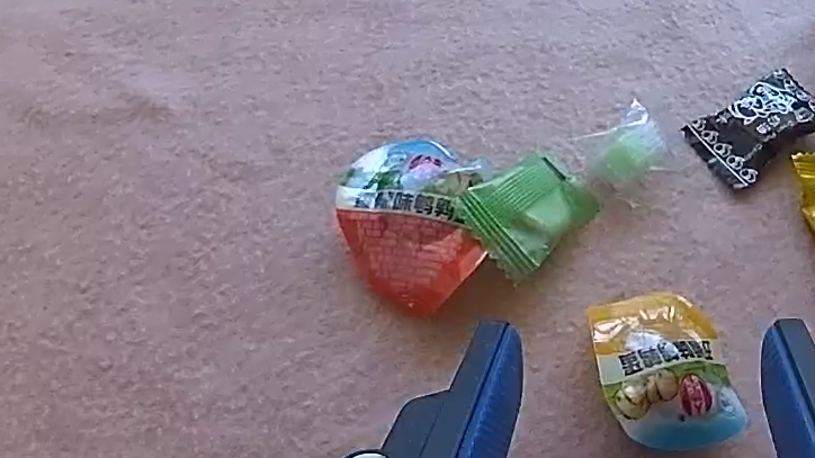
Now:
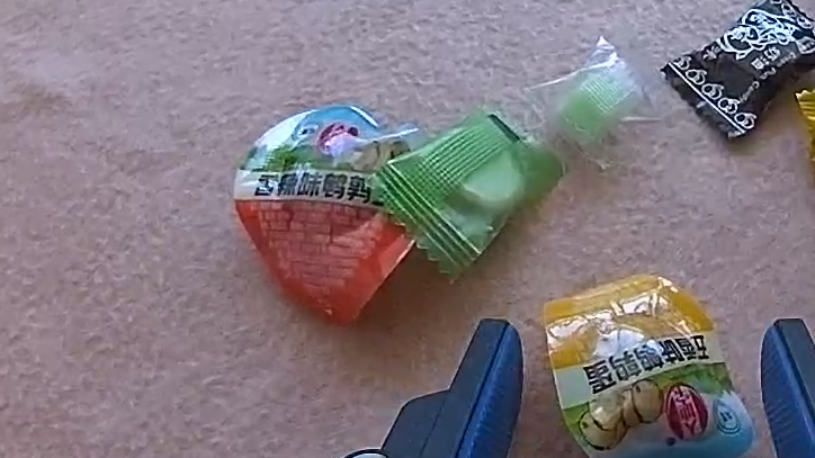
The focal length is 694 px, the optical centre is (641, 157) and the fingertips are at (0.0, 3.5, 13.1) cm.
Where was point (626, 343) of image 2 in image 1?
[650, 341]
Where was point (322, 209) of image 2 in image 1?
[413, 222]
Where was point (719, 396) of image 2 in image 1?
[721, 388]
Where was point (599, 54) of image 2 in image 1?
[633, 114]
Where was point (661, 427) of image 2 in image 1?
[675, 405]
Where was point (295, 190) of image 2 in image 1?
[390, 205]
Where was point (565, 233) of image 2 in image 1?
[601, 256]
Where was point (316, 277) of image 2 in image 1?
[404, 276]
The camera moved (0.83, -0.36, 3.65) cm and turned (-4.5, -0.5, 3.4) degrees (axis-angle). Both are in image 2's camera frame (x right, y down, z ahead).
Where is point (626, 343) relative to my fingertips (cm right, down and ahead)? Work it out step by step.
In image 1: (650, 341)
Lens distortion: small
Corrected for the turn = (650, 341) rotated by (4.5, 0.5, -3.4) degrees = (665, 283)
Disparity in y = 283 - 343 = -60 px
Pixels from centre = 283 - 157 = 126 px
Depth = (focal length * move down - pixels from centre * move ahead) / disparity = (694 * (-0.36) - 126 * 3.65) / (-60) = (-249.84 - 459.9) / (-60) = -709.74 / (-60) = 11.8 cm
Right of the camera = (x - centre x) * depth / focal length = (626 - 641) * 11.8 / 694 = -0.3 cm
Down from the camera = (y - centre y) * depth / focal length = (343 - 157) * 11.8 / 694 = 3.2 cm
Offset = (right, down, depth) - fingertips = (-0.3, 3.2, 11.8) - (0.0, 3.5, 13.1) = (-0.3, -0.3, -1.3) cm
Between the fingers? yes
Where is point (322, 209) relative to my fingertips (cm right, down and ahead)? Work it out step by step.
In image 1: (413, 222)
Lens distortion: too large to triangulate
Estimated depth ~ 11.7 cm
Right of the camera ~ -5.8 cm
Down from the camera ~ 1.0 cm
Offset = (right, down, depth) - fingertips = (-5.8, 1.0, 11.7) - (0.0, 3.5, 13.1) = (-5.8, -2.5, -1.4) cm
Between the fingers? no
